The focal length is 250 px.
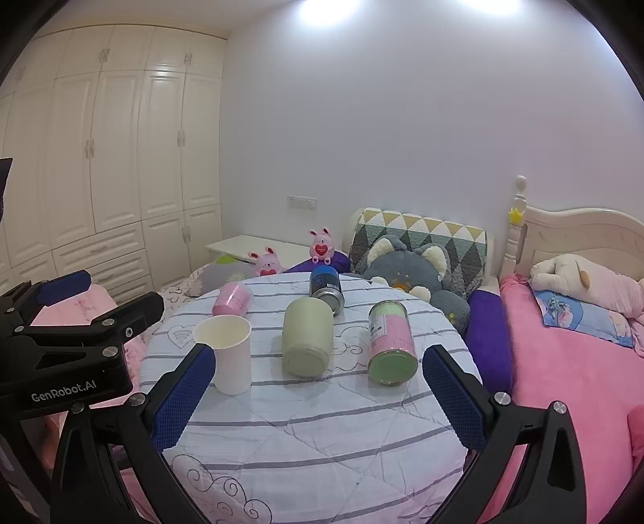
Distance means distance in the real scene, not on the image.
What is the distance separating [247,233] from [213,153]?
31.79 inches

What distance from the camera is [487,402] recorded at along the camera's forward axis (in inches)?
2.42

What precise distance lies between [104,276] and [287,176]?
60.87 inches

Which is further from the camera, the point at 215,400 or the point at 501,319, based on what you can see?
the point at 501,319

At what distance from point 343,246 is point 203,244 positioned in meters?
1.380

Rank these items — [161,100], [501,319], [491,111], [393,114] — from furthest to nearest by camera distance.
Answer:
[161,100] > [393,114] > [491,111] > [501,319]

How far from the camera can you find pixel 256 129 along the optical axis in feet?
5.218

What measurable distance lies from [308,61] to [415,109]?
32.00 inches

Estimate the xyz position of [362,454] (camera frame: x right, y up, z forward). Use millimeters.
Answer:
(46, -183, 206)

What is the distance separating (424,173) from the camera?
1102mm

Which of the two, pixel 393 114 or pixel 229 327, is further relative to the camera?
pixel 393 114

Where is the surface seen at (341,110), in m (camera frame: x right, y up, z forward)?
(0.137, 0.966, 1.213)

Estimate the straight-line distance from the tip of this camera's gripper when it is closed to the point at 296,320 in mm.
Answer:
218

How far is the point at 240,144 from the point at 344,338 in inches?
73.54

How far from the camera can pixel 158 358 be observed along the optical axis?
32.0 cm

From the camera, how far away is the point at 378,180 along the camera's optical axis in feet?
4.127

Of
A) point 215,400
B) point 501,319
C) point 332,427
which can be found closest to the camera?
point 332,427

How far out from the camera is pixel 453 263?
97.1cm

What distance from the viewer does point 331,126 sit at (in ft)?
4.226

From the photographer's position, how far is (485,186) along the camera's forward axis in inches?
37.22

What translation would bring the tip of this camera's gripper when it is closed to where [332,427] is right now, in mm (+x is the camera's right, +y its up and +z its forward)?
(15, -133, 112)

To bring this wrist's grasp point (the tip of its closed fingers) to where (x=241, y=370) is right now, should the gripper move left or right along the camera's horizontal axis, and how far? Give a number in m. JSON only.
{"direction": "left", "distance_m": 0.091}

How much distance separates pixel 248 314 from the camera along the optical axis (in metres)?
0.459

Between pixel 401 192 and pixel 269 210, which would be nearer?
pixel 401 192

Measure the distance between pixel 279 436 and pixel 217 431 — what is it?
0.236 feet

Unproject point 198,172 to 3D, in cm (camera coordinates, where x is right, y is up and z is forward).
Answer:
(-101.6, 87.7, 180.5)

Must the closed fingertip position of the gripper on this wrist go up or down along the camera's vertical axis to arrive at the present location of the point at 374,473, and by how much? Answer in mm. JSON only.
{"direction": "down", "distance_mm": 157}
